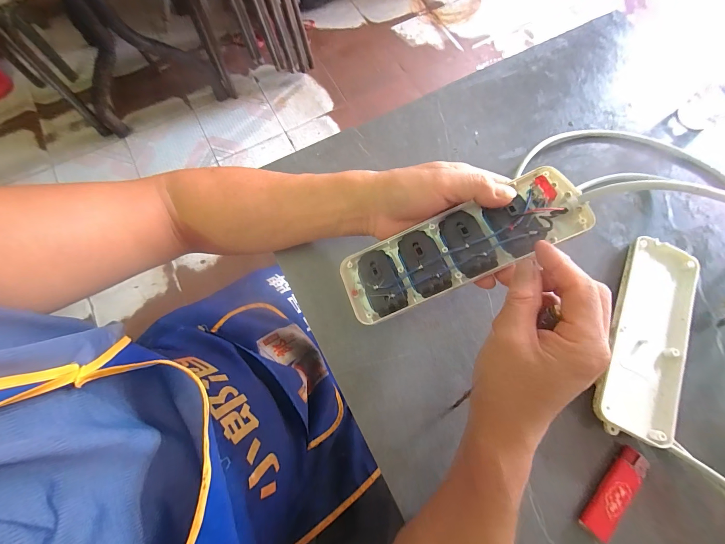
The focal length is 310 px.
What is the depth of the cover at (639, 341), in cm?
30.6
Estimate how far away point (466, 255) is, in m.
0.252
